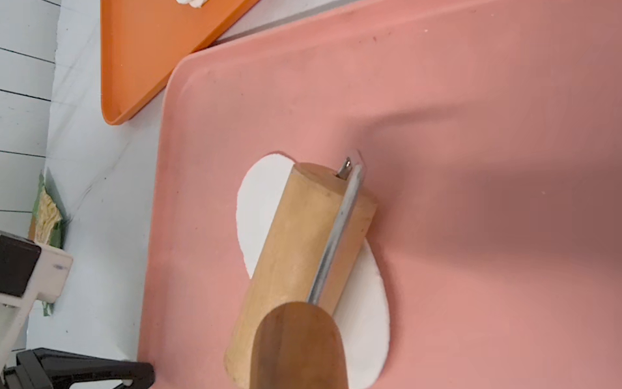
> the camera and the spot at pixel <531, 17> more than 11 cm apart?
yes
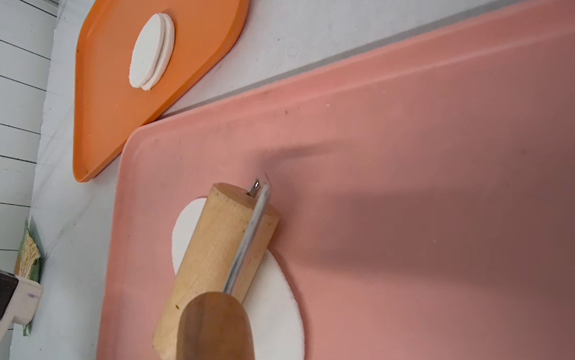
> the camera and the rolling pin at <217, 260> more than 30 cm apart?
no
